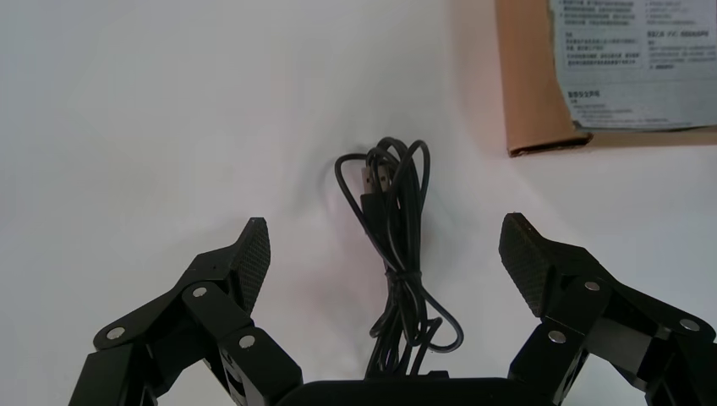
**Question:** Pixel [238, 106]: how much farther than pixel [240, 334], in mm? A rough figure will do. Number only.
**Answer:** 91

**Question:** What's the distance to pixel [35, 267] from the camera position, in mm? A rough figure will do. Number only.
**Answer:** 151

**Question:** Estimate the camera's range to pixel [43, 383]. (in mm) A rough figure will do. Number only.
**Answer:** 152

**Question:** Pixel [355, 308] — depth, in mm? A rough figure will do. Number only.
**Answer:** 191

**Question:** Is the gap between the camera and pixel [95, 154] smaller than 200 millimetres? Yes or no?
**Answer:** yes

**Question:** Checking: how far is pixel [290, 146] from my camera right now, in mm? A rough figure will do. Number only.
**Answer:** 181

